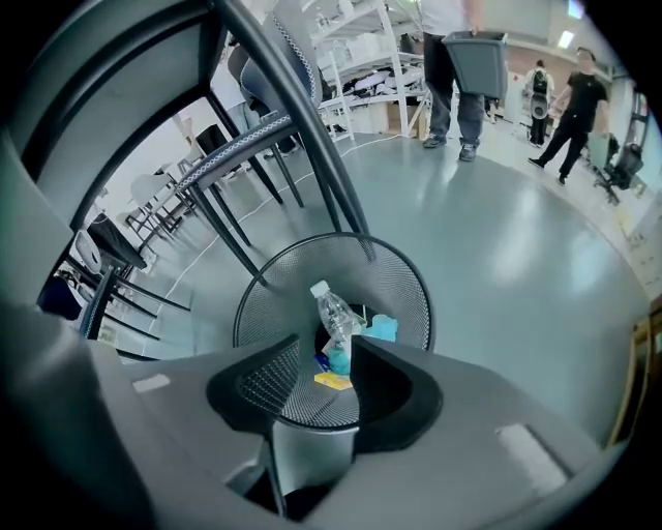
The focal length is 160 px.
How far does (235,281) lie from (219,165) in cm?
51.8

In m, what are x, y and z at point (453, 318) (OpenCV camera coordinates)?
(0.313, 0.152, 0.325)

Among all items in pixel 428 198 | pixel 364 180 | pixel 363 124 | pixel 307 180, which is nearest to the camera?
pixel 428 198

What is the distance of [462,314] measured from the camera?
1.053 feet

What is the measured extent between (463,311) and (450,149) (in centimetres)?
108.4

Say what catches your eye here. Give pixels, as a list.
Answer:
- clear plastic bottle (336, 321)
- cyan wrapper (381, 329)
- bin (331, 280)

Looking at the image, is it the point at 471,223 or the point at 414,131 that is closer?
the point at 471,223

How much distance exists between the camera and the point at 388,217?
574 mm

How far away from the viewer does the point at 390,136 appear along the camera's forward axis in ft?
3.67

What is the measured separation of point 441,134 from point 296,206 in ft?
3.49

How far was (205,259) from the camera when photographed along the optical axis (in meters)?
0.82

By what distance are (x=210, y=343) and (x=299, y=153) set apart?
1736 millimetres

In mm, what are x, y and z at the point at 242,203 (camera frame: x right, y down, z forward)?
(-686, -432, 1091)

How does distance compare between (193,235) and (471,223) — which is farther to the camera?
(193,235)

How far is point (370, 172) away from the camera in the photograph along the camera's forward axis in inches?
31.95

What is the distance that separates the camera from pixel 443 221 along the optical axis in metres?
0.49

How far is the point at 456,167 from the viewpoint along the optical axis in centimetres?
64.9

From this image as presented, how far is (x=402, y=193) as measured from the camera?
24.98 inches
